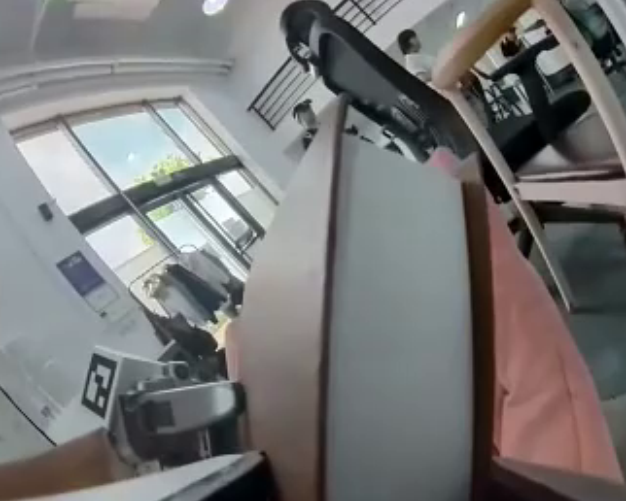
(1) how far is it the spot at (181,453) to the spot at (463,224)
Give it in centimeters. A rough figure will do. Write numbers in words.
Solution: Twenty-six centimetres
(2) Need depth of the spot at (603,397) from the camera. Give it in centimeters. A rough figure will do. Write numbers in words.
Solution: Thirty-seven centimetres
(3) The spot at (181,453) — depth? Give it in centimeters. A rough figure will do. Write numbers in words.
Solution: Twenty centimetres
(4) depth of the spot at (389,367)
Give it in centimeters. A rough figure will do. Write numbers in words.
Solution: Seven centimetres
(5) The spot at (442,354) is it farther from camera than the spot at (510,400)? Yes or no?
Solution: No
(6) What's the depth of the spot at (117,286) in this frame? Give it in centimeters. A rough figure will do. Write numbers in words.
Solution: Two hundred ninety-one centimetres
(7) How far away from the viewer does the spot at (463,224) sit? Give it in centimeters. A rough figure will do. Write numbers in words.
Solution: Nine centimetres
